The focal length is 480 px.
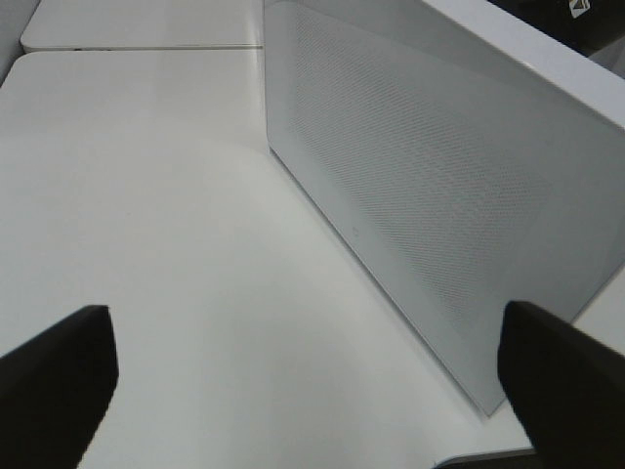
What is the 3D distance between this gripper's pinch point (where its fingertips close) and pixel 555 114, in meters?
0.166

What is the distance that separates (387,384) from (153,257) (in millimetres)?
233

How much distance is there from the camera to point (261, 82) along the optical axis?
25.07 inches

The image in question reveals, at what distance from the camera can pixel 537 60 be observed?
22.7 cm

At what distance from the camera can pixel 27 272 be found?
1.402 feet

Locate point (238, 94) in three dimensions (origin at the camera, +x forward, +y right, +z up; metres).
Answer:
(0.619, -0.092, 0.152)

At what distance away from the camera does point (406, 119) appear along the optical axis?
31.1cm

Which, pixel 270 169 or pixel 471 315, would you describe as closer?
pixel 471 315

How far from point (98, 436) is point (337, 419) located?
167 mm

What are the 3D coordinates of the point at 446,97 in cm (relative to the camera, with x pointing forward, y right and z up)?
(27.3, 7.7, 6.5)

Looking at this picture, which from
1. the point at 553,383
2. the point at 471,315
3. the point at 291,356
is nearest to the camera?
the point at 553,383

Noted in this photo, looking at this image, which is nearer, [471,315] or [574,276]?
[574,276]

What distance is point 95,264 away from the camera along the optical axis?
0.436 m

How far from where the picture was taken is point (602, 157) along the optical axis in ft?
0.679

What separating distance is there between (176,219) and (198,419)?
197mm

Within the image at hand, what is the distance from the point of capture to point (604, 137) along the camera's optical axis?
0.203 m

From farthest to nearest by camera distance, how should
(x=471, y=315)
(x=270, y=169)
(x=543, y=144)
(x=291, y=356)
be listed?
(x=270, y=169)
(x=291, y=356)
(x=471, y=315)
(x=543, y=144)

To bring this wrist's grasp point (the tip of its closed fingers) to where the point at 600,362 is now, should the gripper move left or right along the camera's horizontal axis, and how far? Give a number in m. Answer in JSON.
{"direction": "right", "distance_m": 0.053}

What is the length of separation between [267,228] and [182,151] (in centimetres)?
15.0

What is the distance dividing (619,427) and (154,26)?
2.536 feet

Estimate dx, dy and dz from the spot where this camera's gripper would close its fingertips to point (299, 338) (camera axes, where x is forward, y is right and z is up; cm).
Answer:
(27.2, -0.9, -7.0)

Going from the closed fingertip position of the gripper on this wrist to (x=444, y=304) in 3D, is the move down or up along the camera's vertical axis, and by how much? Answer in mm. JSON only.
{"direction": "down", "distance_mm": 34}

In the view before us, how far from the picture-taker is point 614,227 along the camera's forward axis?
0.213m

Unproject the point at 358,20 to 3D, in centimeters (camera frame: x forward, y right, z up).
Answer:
(31.8, 3.2, 12.7)

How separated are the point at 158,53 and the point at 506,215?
1.865 ft

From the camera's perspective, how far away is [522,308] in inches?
4.45
